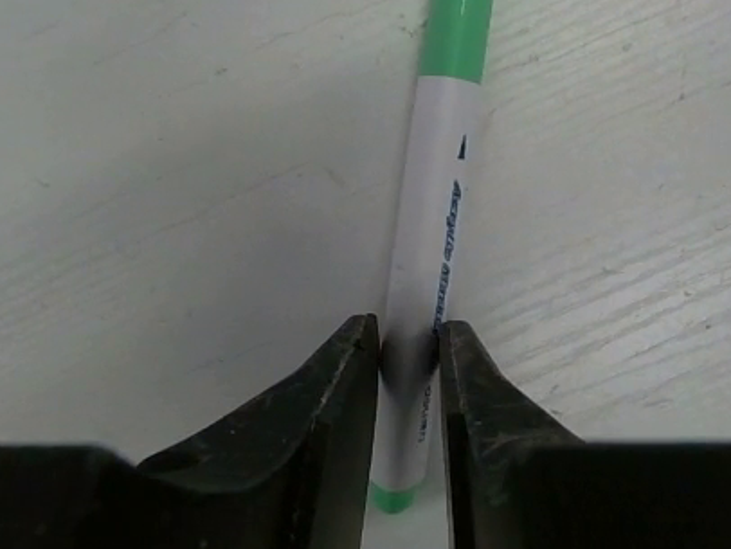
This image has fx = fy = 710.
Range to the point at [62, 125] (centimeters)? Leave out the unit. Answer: 15
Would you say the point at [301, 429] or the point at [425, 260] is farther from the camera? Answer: point at [425, 260]
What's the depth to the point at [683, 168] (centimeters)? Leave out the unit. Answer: 14
